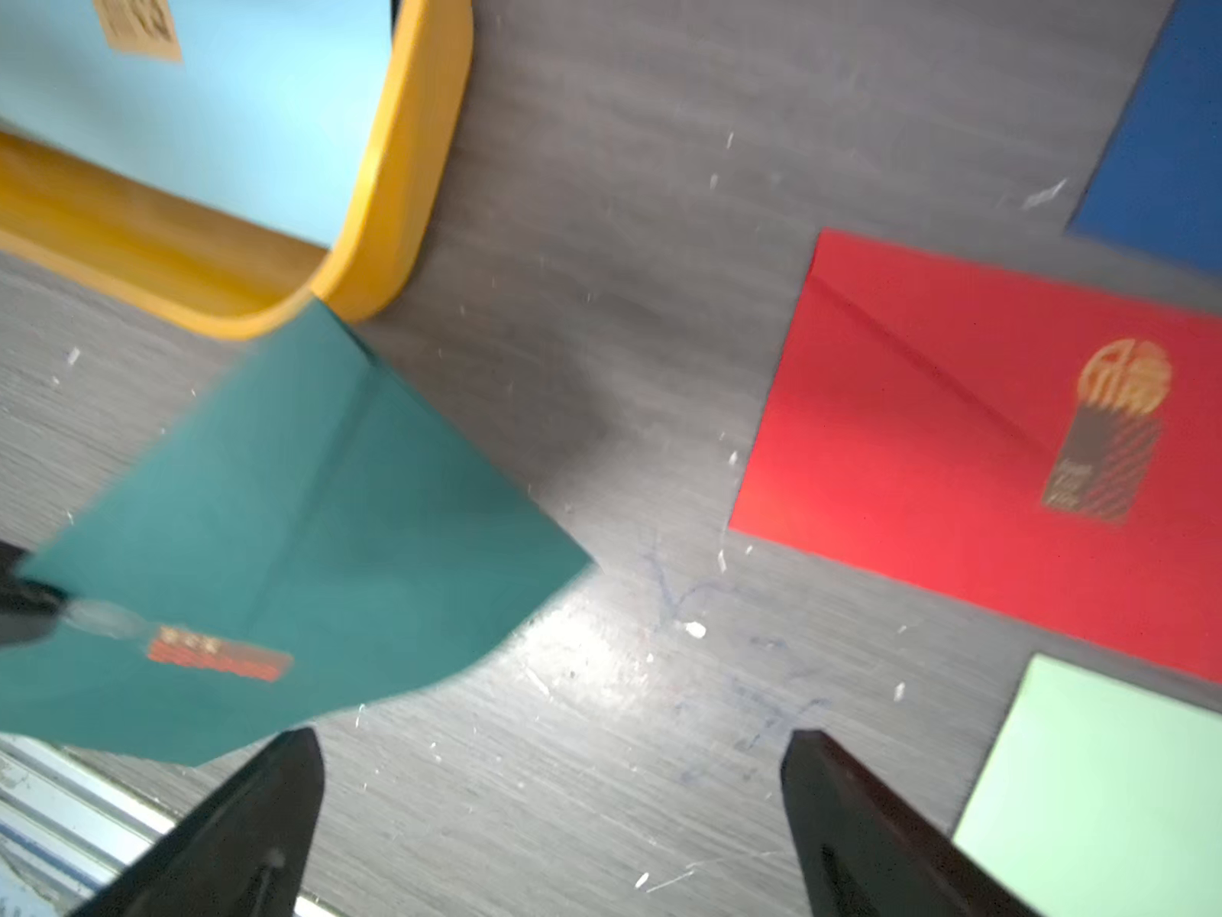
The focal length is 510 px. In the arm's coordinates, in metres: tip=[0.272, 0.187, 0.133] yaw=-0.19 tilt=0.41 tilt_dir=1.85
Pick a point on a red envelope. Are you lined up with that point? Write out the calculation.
Red envelope: pixel (1004, 476)
Where the gripper would land: (630, 559)
Error right in the image ≈ 0.134 m
Error up in the image ≈ 0.037 m
Image right, in the arm's axes = (cos(yaw), sin(yaw)) = (cos(-0.19), sin(-0.19)) = (0.982, -0.189)
Image up, in the arm's axes = (-sin(yaw), cos(yaw)) = (0.189, 0.982)
Move = error right × image right + error up × image up = 0.134 × (0.982, -0.189) + 0.037 × (0.189, 0.982) = (0.139, 0.011) m
Goal = tip + move = (0.272, 0.187) + (0.139, 0.011) = (0.411, 0.198) m
Length of the move = √(0.139² + 0.011²) = 0.139 m
Lined up (within 0.02 m)? 0.139 ≥ 0.02, so no
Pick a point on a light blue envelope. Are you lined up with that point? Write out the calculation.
Light blue envelope: pixel (211, 118)
Where the gripper would land: (630, 559)
Error right in the image ≈ -0.155 m
Error up in the image ≈ 0.161 m
Image right, in the arm's axes = (cos(yaw), sin(yaw)) = (cos(-0.19), sin(-0.19)) = (0.982, -0.189)
Image up, in the arm's axes = (-sin(yaw), cos(yaw)) = (0.189, 0.982)
Move = error right × image right + error up × image up = -0.155 × (0.982, -0.189) + 0.161 × (0.189, 0.982) = (-0.122, 0.187) m
Goal = tip + move = (0.272, 0.187) + (-0.122, 0.187) = (0.150, 0.374) m
Length of the move = √((-0.122)² + 0.187²) = 0.223 m
Lined up (within 0.02 m)? 0.223 ≥ 0.02, so no
